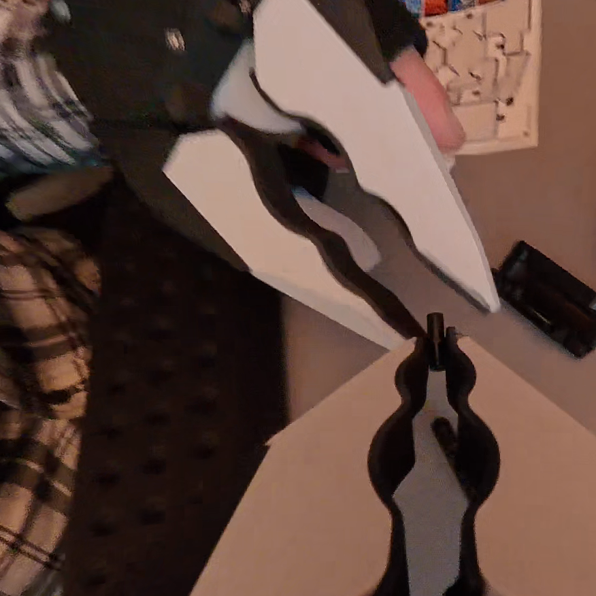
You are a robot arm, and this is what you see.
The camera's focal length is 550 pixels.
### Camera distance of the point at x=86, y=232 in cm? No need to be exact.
54 cm.

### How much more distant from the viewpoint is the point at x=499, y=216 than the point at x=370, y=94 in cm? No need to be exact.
9 cm.

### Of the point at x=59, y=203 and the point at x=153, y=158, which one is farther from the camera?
The point at x=59, y=203.

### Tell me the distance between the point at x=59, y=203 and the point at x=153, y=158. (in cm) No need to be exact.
44 cm.

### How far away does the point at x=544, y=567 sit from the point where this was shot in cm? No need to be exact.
6 cm.

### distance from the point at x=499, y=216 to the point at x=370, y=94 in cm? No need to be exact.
12 cm.

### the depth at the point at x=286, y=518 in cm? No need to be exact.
8 cm.

